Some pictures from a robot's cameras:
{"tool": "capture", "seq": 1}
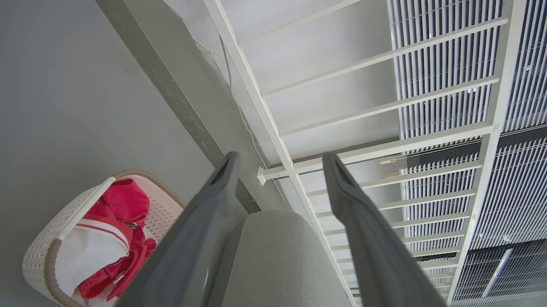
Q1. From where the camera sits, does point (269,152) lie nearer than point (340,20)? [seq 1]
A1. Nope

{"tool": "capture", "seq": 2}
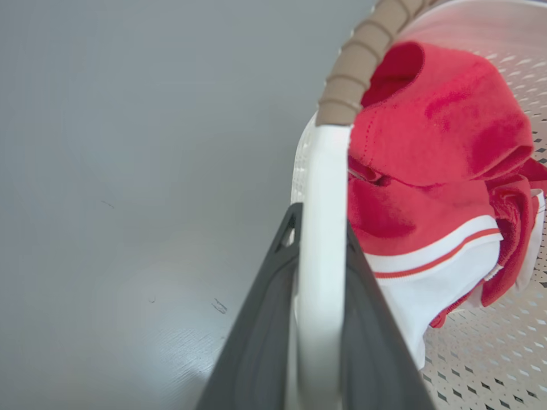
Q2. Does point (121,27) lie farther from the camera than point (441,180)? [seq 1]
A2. Nope

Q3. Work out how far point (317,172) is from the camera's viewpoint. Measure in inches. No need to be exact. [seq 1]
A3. 49 inches.

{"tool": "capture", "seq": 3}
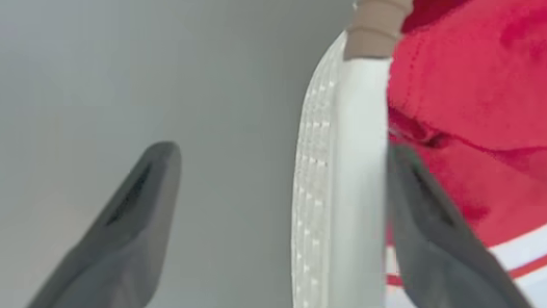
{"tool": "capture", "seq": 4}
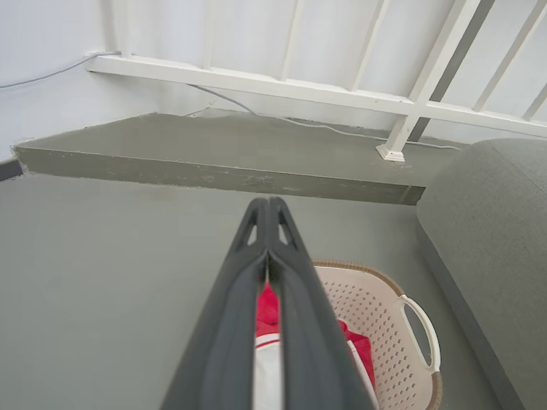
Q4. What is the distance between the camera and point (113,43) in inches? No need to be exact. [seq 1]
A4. That's 21 inches.

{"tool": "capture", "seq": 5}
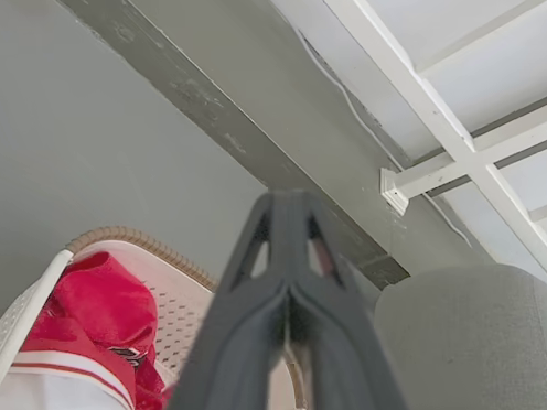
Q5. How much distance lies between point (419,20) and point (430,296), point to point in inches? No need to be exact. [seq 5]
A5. Roughly 23 inches.

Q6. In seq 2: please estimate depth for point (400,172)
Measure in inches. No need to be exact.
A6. Its depth is about 5 inches.

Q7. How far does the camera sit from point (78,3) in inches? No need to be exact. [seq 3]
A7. It's roughly 9 inches from the lens.

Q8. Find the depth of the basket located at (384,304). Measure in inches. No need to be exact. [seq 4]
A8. 20 inches from the camera.

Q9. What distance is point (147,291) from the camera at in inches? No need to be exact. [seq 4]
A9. Approximately 21 inches.

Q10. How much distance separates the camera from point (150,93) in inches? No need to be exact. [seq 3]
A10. I'd estimate 9 inches.

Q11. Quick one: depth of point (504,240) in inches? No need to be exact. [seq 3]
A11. 5 inches.

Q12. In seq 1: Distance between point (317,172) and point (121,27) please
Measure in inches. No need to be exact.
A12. About 43 inches.

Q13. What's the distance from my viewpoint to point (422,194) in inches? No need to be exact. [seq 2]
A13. 5 inches from the camera.

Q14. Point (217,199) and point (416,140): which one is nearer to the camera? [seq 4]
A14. That's point (217,199).

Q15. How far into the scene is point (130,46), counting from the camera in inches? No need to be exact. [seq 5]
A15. Estimated at 28 inches.

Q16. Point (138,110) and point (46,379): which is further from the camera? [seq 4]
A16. Probably point (138,110).

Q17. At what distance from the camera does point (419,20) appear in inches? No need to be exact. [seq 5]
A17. That's 40 inches.

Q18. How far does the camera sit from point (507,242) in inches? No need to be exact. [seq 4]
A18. It's roughly 19 inches from the lens.

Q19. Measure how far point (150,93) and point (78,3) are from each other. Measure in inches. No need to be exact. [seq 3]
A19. Around 2 inches.

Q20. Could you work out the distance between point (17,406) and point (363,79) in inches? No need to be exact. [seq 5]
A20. It comes to 35 inches.

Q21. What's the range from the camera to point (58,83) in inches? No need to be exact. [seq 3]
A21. 9 inches.

